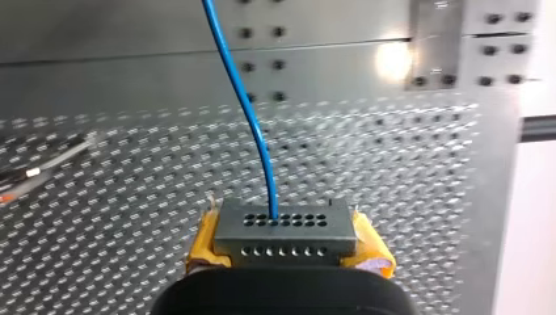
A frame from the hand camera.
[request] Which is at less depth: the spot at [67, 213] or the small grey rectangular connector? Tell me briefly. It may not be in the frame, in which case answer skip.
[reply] The small grey rectangular connector, by the look of it.
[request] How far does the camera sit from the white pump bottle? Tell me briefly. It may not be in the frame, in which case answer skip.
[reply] skip
